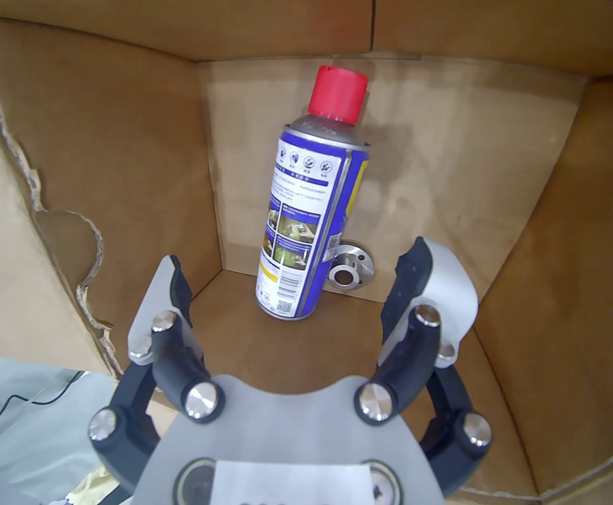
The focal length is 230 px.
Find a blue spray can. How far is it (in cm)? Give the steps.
Position in the image: (306, 225)
Edge pixels: (296, 320), (336, 67)
Size in pixels = √((336 - 296)² + (320 - 67)²) = 256 px
Actual size ≈ 19.4 cm
Distance = focal length × actual size / size in pixels = 230 × 19.4 / 256 = 17.4 cm
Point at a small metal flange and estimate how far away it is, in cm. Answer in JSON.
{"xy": [349, 273], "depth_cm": 22.4}
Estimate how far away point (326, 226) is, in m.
0.161
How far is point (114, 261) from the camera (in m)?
0.152
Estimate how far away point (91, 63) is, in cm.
11.0
